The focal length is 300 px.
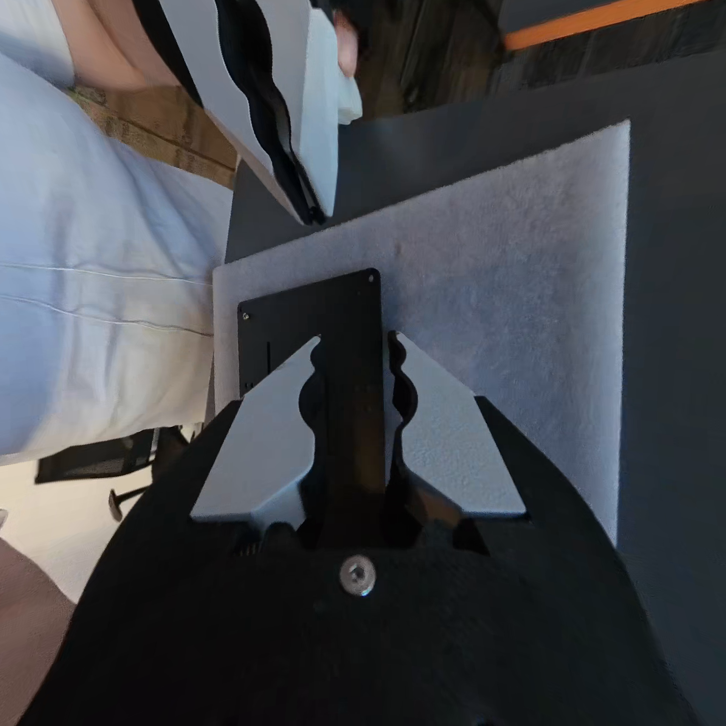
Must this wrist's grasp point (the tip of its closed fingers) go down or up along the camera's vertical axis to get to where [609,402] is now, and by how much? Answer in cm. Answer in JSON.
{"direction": "down", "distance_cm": 2.6}

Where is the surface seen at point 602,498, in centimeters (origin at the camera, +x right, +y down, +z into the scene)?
(8.2, 4.7, 10.5)

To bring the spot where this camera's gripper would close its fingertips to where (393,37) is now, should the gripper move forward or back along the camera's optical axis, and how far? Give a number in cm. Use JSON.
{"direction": "forward", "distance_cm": 120.0}

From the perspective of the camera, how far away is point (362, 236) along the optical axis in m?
0.168

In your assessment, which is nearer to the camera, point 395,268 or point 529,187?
point 529,187

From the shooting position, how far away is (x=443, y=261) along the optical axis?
5.50 inches

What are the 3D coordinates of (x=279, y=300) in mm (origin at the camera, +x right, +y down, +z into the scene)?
(-55, -41, 202)

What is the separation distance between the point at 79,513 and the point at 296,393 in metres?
2.671

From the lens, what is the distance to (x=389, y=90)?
4.505 feet

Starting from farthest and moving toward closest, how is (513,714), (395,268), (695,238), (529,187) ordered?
(395,268) > (529,187) > (695,238) > (513,714)

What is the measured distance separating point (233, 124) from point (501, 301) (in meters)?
0.135

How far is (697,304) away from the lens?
92mm

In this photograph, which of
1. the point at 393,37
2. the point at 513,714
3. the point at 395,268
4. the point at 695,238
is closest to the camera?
the point at 513,714

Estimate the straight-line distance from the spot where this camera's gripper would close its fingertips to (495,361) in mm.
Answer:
64

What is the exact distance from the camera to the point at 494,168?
126mm

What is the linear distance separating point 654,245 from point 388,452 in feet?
0.423

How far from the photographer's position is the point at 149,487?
2.72 inches

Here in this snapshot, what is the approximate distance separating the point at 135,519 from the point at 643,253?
0.158 meters

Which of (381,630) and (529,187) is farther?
(529,187)

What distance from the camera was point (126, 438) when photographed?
1.900m

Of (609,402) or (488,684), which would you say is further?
(609,402)

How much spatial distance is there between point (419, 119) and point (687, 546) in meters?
0.197

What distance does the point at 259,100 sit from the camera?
0.422 ft

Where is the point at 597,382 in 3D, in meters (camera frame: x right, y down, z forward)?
(0.081, 0.007, 0.105)

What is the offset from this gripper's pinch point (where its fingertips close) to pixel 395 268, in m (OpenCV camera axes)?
(0.018, -0.035, 0.002)

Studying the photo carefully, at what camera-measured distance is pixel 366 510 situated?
16.0 cm

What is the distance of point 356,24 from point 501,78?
1.388 m
